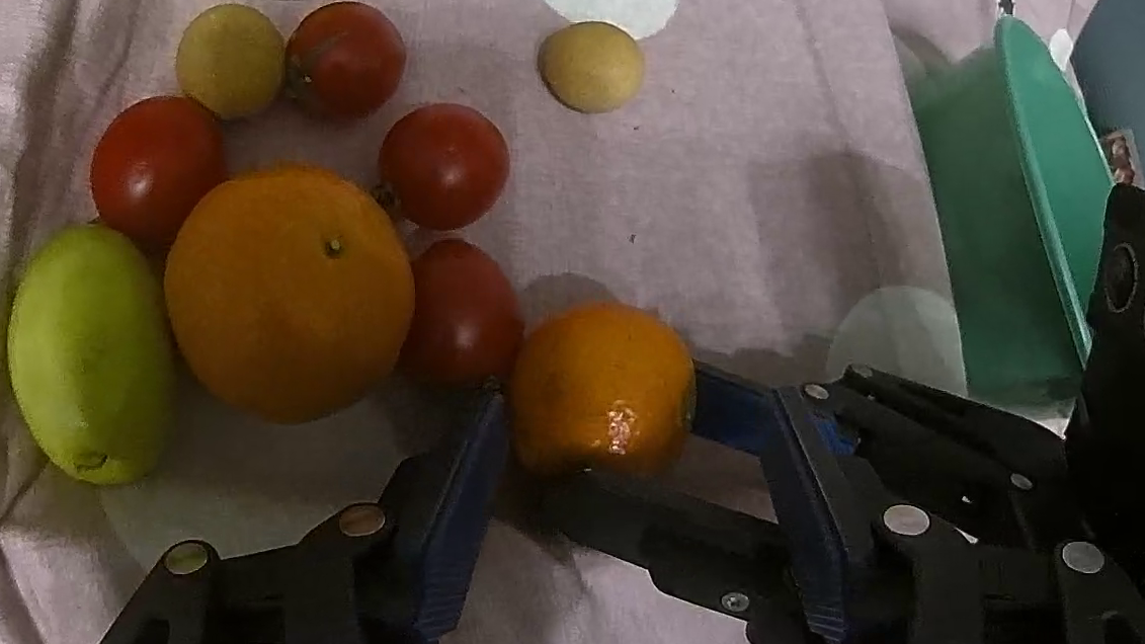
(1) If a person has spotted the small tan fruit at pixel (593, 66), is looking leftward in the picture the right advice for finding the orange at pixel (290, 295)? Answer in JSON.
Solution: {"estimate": "yes"}
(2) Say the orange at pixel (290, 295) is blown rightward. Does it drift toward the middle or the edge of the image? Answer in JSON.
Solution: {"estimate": "the middle"}
